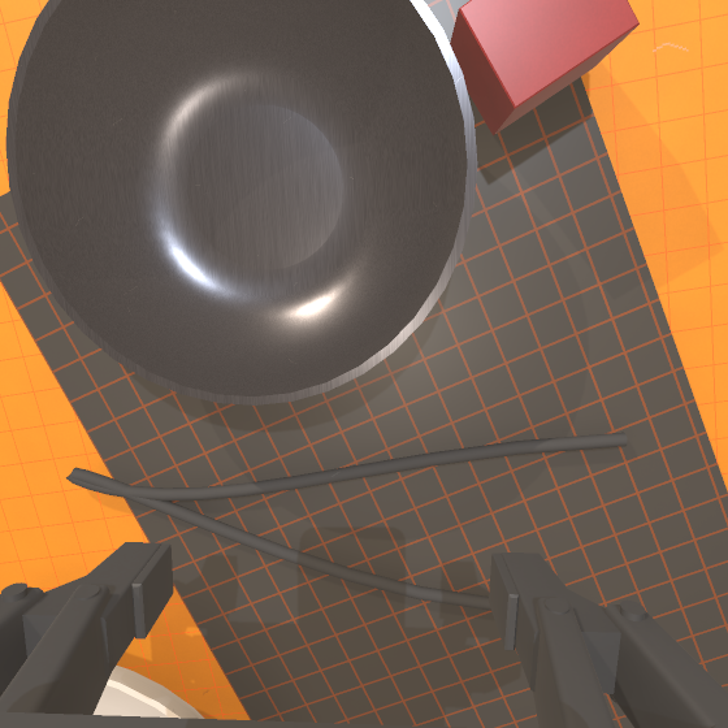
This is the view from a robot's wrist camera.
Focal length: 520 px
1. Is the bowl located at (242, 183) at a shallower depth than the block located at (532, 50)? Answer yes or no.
no
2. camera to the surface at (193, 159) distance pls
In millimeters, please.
around 196 millimeters
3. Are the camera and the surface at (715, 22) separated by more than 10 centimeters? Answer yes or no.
yes
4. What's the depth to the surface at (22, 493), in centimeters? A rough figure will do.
around 24 centimeters
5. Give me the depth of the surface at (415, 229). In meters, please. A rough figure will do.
around 0.18 meters
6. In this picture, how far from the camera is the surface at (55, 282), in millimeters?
around 172 millimeters
